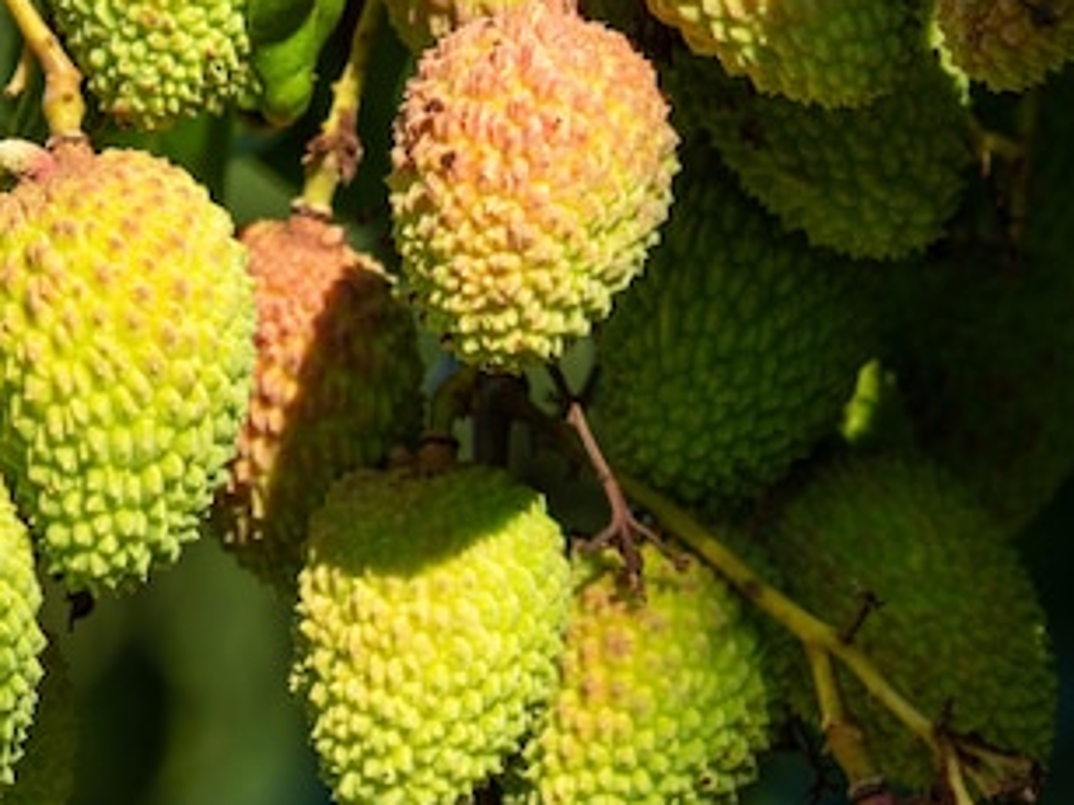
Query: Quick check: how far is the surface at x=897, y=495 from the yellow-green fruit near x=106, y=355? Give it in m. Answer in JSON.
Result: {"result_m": 0.085}
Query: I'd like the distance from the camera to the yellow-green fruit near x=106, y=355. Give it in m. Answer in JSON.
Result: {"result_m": 0.451}
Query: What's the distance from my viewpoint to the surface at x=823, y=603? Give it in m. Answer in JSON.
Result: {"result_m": 0.492}
